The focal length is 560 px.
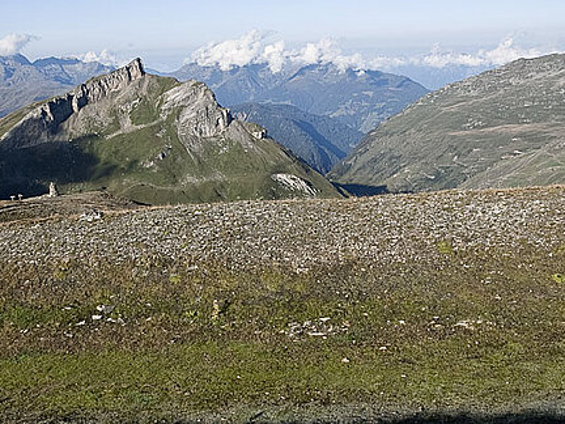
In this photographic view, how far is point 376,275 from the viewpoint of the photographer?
88.4 feet

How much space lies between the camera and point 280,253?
1163 inches

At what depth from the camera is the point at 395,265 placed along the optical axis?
91.0 feet

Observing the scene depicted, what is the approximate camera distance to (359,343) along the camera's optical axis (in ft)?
69.0

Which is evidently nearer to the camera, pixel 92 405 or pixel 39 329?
pixel 92 405

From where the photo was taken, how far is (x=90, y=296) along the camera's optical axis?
26.3 m

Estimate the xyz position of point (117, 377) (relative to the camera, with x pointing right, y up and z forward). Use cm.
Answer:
(-574, -574, 1928)

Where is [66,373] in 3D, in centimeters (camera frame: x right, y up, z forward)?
(-774, -578, 1984)

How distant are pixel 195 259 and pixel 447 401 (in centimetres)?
1612

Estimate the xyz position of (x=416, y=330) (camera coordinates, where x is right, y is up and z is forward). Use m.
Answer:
(5.20, -4.61, 21.79)

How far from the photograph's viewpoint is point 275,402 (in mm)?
16978

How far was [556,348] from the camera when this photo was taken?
1973 centimetres

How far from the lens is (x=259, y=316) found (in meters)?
23.8

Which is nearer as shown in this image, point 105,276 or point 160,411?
point 160,411

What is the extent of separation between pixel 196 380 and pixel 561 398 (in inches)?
442

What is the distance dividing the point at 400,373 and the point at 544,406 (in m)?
4.37

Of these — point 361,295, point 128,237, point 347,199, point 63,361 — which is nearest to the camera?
point 63,361

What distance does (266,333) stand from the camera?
73.3 feet

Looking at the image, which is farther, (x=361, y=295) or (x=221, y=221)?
(x=221, y=221)

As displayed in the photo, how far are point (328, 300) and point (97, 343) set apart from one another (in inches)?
391

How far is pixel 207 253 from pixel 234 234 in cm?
301

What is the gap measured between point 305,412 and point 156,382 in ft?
18.2

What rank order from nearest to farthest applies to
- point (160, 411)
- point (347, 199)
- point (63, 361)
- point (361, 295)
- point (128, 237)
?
point (160, 411) < point (63, 361) < point (361, 295) < point (128, 237) < point (347, 199)
